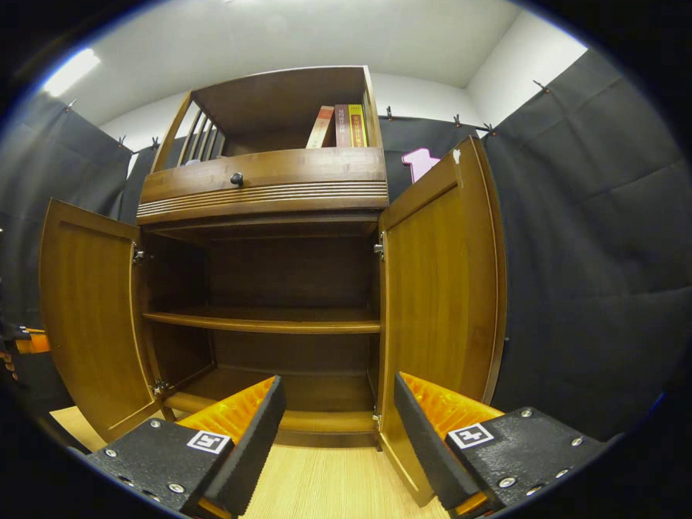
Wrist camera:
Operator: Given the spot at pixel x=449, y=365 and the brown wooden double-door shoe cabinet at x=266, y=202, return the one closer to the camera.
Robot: Of the spot at pixel x=449, y=365 and the brown wooden double-door shoe cabinet at x=266, y=202, the shallower in depth is the spot at pixel x=449, y=365.
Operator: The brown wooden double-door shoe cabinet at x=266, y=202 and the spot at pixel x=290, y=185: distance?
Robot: The distance of the brown wooden double-door shoe cabinet at x=266, y=202 from the spot at pixel x=290, y=185 is about 6.1 centimetres.
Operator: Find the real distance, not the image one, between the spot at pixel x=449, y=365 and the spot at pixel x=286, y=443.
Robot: The actual distance between the spot at pixel x=449, y=365 and the spot at pixel x=286, y=443 is close to 62.1 centimetres.
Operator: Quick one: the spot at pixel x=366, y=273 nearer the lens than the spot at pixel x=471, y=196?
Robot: no
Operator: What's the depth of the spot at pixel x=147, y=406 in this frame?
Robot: The spot at pixel x=147, y=406 has a depth from the camera of 34.6 centimetres.
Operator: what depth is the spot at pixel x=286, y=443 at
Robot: The spot at pixel x=286, y=443 appears at a camera distance of 50.2 centimetres.
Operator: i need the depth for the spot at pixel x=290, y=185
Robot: The distance between the lens and the spot at pixel x=290, y=185 is 45.9 centimetres.
